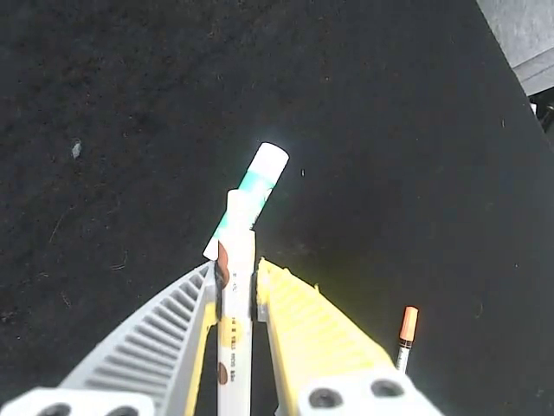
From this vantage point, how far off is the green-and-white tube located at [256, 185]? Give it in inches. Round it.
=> 10 in
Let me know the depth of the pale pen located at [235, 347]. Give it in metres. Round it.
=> 0.14 m
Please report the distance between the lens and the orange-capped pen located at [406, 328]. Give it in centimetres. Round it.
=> 32 cm
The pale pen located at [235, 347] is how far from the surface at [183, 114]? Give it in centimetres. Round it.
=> 15 cm
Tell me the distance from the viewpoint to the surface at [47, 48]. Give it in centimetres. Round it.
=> 21 cm
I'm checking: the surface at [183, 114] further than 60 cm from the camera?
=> nope
